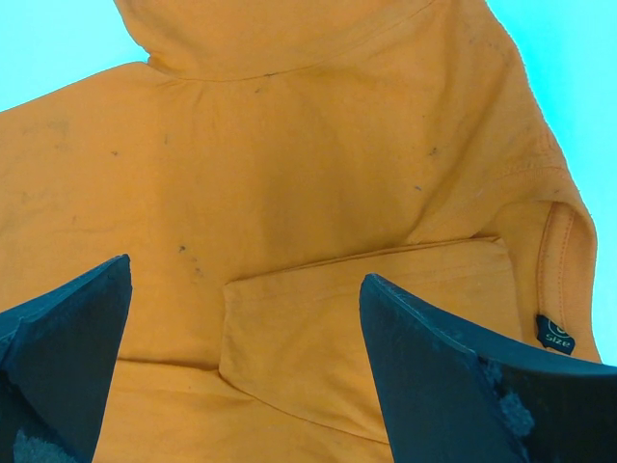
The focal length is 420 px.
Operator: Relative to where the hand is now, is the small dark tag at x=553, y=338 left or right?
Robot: right
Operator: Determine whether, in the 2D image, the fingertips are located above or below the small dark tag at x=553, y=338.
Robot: above
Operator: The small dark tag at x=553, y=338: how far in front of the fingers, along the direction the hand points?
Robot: 1.4 cm
